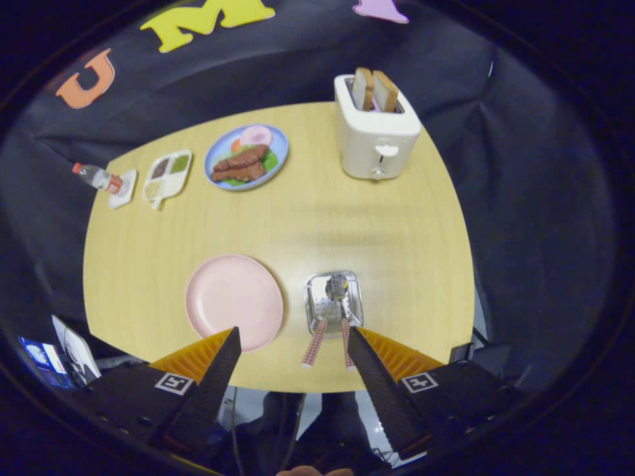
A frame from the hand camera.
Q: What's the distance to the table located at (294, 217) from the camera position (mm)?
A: around 383 millimetres
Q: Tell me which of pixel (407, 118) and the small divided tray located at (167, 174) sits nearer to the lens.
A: pixel (407, 118)
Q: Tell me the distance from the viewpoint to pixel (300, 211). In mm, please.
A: around 386 millimetres
